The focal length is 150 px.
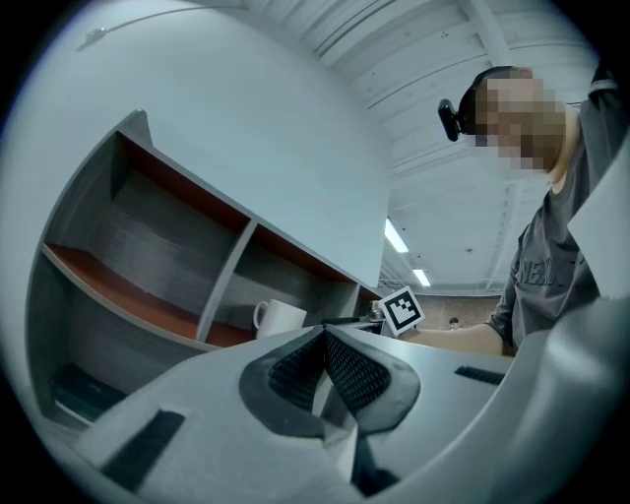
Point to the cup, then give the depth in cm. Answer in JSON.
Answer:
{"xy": [279, 318], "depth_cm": 26.9}

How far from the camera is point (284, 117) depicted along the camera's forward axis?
0.434 m

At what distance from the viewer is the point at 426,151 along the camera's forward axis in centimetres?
120.6

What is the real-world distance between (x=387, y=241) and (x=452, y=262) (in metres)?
1.790

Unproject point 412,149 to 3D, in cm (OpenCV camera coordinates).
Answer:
(101.9, -111.4, 125.9)

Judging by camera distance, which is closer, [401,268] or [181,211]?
[181,211]

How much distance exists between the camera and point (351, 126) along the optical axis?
73.9 cm

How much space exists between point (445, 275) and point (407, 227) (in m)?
2.420

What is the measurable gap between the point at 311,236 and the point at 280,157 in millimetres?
273

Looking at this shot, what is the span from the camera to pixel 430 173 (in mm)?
1418

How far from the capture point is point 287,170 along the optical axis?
0.432m

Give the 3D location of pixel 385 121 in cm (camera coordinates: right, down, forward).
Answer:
(65.8, -128.7, 111.3)

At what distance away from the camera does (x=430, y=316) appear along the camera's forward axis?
144.41 inches

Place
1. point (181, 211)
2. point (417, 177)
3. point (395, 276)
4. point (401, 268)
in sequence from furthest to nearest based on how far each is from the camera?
point (395, 276) → point (401, 268) → point (417, 177) → point (181, 211)

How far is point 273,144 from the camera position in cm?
40.1

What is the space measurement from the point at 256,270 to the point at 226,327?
0.147m

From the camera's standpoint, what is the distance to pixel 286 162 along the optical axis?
16.97 inches

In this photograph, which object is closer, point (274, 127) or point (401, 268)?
point (274, 127)
